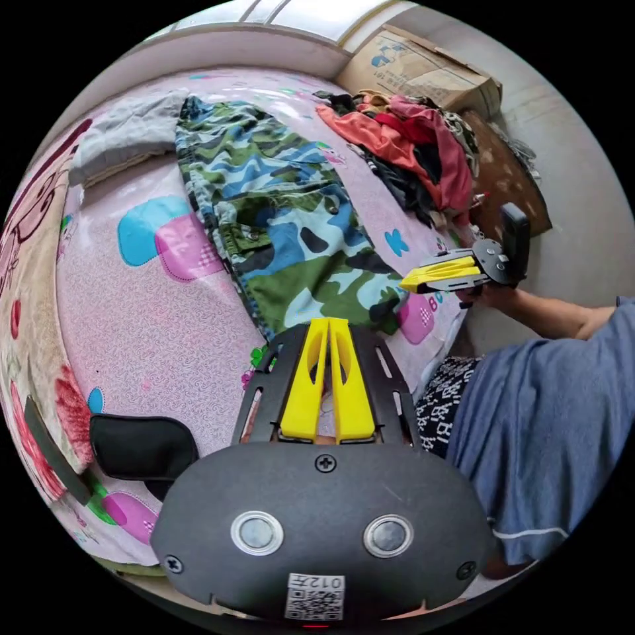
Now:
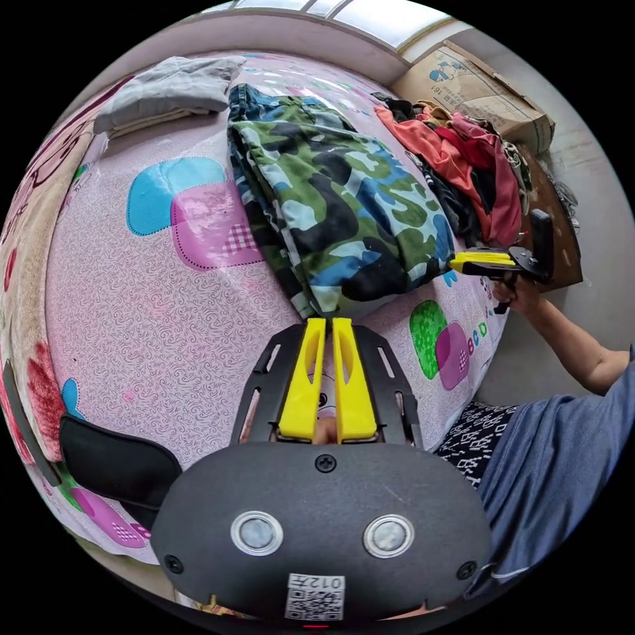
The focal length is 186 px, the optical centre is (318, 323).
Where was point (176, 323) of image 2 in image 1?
[175, 323]
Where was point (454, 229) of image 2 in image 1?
[402, 205]
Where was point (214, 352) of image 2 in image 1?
[205, 338]
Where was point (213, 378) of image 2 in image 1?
[207, 356]
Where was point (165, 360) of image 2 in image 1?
[171, 351]
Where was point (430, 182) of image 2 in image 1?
[373, 167]
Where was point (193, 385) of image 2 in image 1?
[194, 365]
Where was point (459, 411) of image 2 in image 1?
[433, 364]
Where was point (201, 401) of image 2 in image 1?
[201, 376]
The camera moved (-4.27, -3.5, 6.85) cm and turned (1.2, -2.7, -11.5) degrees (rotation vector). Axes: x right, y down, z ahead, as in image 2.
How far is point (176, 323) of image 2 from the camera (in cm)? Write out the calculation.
Same point in image 1: (175, 323)
Lens distortion: too large to triangulate
Depth by eye ≈ 15.5 cm
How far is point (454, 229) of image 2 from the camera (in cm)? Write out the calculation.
Same point in image 1: (402, 205)
Lens distortion: too large to triangulate
Depth by eye ≈ 43.5 cm
